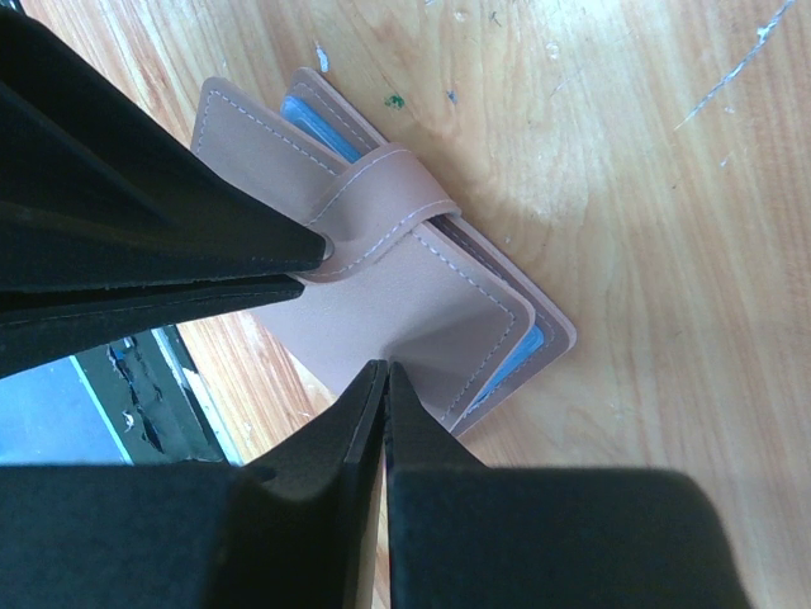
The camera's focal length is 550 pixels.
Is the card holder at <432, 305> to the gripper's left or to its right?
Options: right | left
right
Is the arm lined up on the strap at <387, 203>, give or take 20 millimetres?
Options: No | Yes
No
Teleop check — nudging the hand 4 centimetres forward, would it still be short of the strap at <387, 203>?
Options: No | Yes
No
